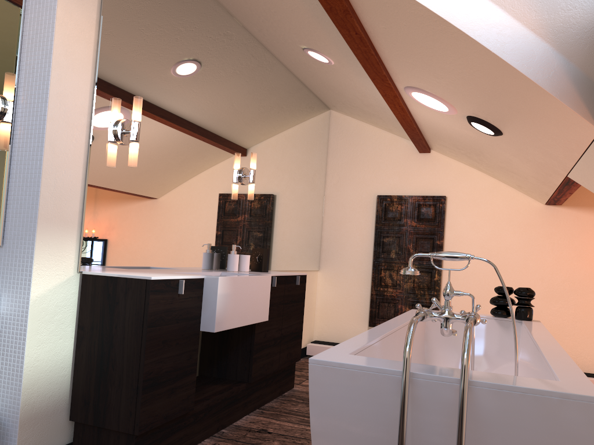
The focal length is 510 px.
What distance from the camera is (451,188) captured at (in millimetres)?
4818

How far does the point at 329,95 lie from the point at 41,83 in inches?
116

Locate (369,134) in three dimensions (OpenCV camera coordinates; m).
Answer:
(0.72, -1.09, 5.15)

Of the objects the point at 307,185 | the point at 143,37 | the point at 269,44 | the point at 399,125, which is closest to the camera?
the point at 143,37

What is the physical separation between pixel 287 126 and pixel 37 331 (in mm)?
2760

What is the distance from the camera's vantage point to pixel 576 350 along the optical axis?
438 cm

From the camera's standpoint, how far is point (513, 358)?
3.19 meters

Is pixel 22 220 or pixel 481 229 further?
pixel 481 229

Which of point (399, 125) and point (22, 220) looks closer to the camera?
point (22, 220)

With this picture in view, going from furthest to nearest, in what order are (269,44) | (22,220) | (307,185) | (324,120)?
(324,120) > (307,185) > (269,44) > (22,220)

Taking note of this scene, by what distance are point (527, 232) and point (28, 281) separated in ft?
13.2

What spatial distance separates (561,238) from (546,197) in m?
0.54

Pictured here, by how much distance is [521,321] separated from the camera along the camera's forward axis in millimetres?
3216

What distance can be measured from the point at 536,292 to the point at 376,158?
1.92 metres

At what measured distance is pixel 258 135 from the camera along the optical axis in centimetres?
378

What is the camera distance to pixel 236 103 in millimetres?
3456

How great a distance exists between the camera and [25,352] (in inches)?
79.1

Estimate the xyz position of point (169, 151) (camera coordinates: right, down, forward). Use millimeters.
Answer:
(-691, -495, 2777)

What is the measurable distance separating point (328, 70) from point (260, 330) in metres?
1.93

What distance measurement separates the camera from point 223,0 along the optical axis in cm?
316

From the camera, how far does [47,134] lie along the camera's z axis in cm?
205

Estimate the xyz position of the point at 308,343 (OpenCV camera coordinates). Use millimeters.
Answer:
(118, 999, 5113)
